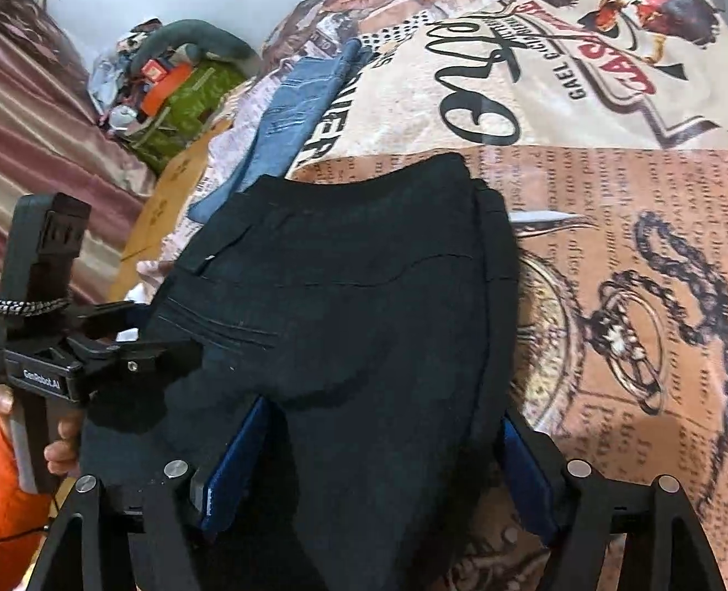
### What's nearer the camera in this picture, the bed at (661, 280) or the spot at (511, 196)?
the bed at (661, 280)

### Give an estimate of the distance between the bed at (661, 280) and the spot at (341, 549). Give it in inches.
~7.1 inches

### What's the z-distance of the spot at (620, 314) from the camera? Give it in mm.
~115 millimetres

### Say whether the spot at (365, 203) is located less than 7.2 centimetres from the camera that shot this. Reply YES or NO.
NO

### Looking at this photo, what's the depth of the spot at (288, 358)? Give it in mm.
~132 millimetres

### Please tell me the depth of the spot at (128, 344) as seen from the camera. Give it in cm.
~13.8 centimetres

